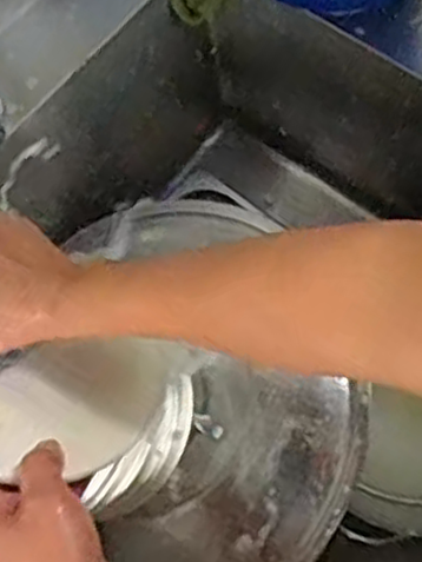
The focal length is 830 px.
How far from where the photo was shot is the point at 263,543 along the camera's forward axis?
0.632m

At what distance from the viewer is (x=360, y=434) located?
0.621 meters

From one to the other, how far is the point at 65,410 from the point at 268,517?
202mm

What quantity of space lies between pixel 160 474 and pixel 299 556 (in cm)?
12.1

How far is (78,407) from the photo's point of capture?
0.514 m

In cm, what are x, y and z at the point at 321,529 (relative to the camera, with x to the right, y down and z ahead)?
(8.0, 17.5, 62.1)

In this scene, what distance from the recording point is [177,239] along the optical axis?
718 mm

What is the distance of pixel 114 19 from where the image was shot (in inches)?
25.23

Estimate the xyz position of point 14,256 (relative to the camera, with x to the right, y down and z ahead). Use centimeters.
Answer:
(-11.5, -1.6, 50.8)

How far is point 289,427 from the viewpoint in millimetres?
638

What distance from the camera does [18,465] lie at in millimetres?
472

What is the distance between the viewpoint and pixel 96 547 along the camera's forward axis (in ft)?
1.474

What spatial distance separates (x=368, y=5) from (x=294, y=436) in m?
0.329

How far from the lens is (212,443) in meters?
0.651

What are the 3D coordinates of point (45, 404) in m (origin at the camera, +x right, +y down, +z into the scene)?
(-0.095, 0.070, 0.513)
